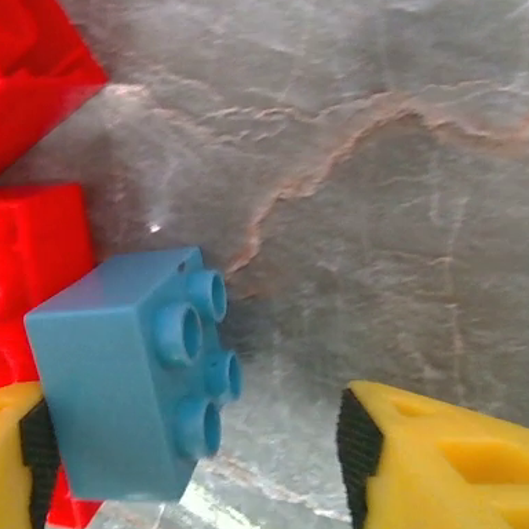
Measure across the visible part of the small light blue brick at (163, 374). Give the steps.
Real size ≈ 3.4 cm
Opposite edges: (45, 397), (237, 361)
Size in pixels = √((237 − 45)² + (397 − 361)²) = 195 px
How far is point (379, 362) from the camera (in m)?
0.097
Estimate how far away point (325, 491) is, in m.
0.107
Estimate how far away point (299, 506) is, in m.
0.109
